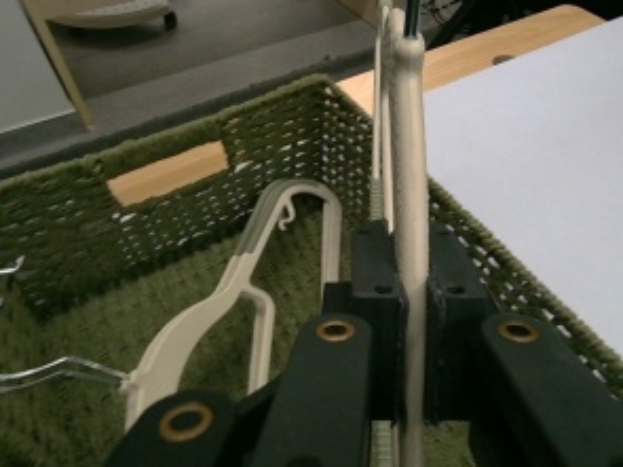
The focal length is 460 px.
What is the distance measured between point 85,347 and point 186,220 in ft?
0.377

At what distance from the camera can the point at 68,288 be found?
1.161ft

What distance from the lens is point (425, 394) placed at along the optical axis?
84 millimetres

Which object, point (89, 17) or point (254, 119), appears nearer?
point (254, 119)

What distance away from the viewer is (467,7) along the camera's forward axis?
1.541 metres

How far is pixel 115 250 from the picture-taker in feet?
1.163

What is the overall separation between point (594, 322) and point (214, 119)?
1.081 feet

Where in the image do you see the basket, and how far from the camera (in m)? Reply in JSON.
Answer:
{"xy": [1, 218], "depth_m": 0.292}

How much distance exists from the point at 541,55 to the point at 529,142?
0.195m

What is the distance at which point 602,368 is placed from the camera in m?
0.212

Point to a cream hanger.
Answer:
(408, 159)

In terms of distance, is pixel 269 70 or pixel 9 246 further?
pixel 269 70

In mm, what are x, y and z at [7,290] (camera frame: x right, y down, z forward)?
(-189, 36, 303)

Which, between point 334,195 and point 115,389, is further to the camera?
point 334,195

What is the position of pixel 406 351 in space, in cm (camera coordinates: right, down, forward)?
(1.8, 2.2, 8.5)

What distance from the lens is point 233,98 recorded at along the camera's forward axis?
1.553 meters

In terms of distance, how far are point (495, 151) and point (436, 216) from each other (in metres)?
0.235

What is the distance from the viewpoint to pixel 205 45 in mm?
1758

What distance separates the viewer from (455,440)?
292 millimetres
